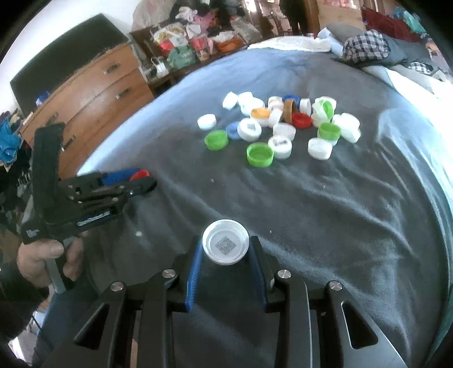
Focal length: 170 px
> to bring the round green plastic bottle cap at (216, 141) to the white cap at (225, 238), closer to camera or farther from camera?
closer
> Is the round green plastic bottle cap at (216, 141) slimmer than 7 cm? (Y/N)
Y
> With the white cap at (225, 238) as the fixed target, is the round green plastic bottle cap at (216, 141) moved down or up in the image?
down
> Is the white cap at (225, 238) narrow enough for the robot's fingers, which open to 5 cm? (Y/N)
Y
